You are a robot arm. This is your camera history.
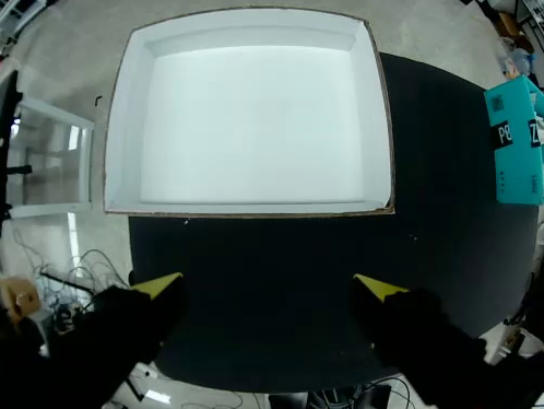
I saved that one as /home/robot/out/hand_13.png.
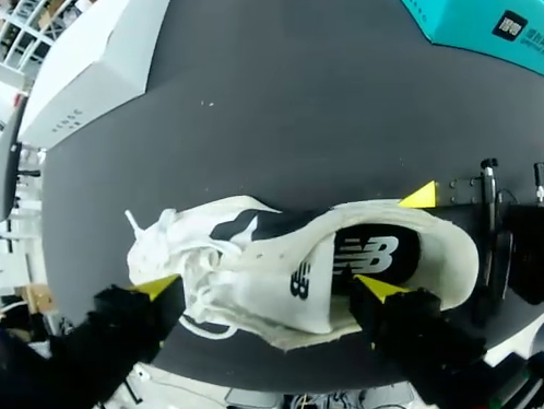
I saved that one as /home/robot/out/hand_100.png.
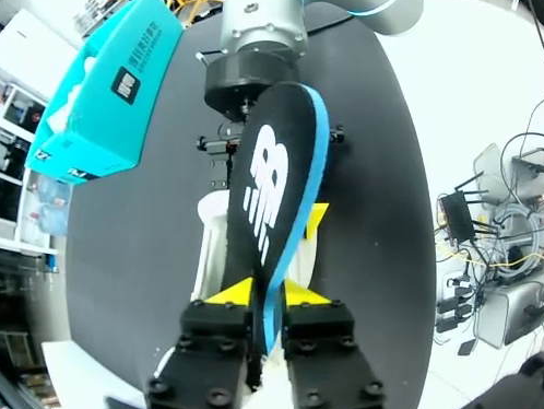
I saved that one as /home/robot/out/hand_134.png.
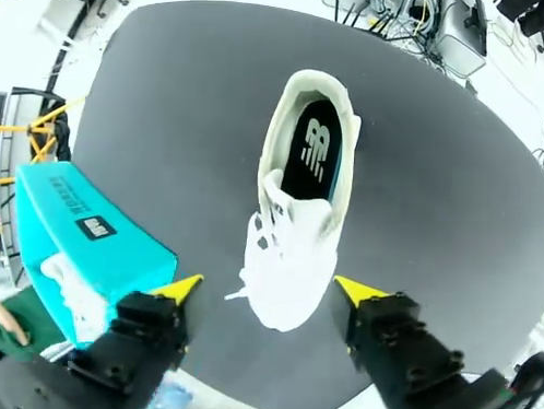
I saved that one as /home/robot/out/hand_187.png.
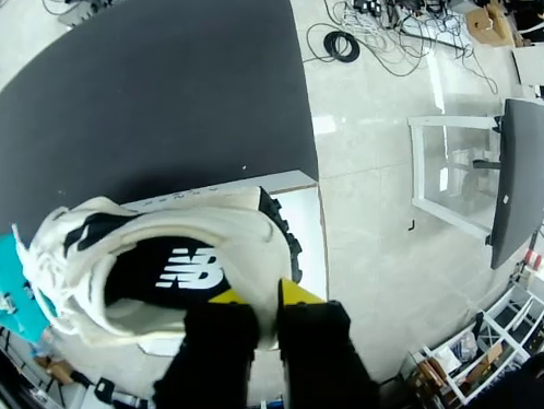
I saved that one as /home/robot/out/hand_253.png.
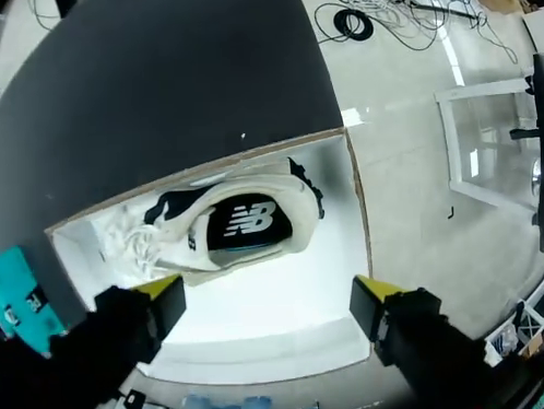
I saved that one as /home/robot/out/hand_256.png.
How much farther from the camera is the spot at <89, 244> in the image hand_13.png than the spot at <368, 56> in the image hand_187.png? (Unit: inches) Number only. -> 36.3
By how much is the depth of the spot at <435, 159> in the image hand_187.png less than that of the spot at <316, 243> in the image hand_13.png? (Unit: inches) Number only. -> 5.0
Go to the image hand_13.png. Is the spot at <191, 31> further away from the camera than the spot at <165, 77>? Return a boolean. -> False
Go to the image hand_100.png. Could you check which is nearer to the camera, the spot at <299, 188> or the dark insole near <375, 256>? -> dark insole near <375, 256>
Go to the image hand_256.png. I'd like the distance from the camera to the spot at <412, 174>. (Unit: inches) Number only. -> 41.6
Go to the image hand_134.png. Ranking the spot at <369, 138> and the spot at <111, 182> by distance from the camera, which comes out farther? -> spot at <111, 182>
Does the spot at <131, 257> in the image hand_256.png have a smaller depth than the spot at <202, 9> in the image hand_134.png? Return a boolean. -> True
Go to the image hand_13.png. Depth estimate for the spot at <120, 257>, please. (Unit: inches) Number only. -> 45.7
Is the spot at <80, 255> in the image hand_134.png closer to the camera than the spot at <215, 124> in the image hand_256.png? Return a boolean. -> False
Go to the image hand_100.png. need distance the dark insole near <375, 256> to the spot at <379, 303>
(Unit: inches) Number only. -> 3.9
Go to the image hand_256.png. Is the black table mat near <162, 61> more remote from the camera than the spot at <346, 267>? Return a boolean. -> False
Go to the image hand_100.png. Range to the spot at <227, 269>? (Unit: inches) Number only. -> 5.5
